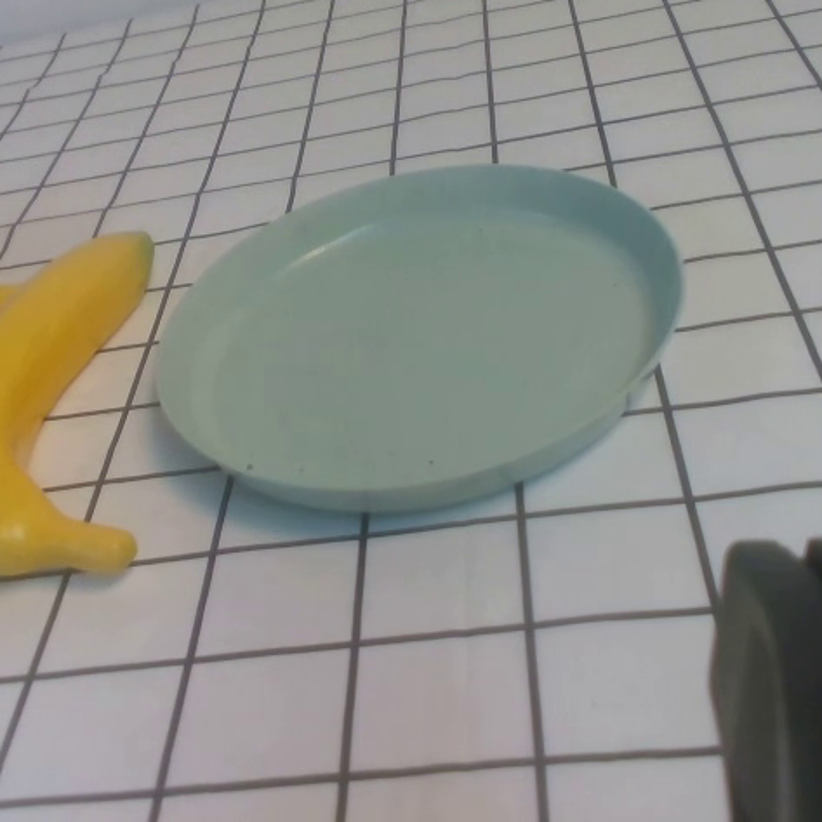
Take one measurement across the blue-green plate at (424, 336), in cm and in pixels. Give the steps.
Physical size ≈ 19.4 cm
Edges: (158, 393), (682, 288)
Apparent size = √((682 - 158)² + (393 - 288)²) = 534 px
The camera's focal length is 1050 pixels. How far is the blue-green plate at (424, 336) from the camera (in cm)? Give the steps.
Distance = focal length × physical size / apparent size = 1050 × 19.4 / 534 = 38.1 cm
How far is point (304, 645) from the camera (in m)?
0.310
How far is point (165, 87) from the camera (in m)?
0.669
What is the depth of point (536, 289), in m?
0.415
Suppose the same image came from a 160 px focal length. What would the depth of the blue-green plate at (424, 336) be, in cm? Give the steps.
Distance = focal length × physical size / apparent size = 160 × 19.4 / 534 = 5.8 cm
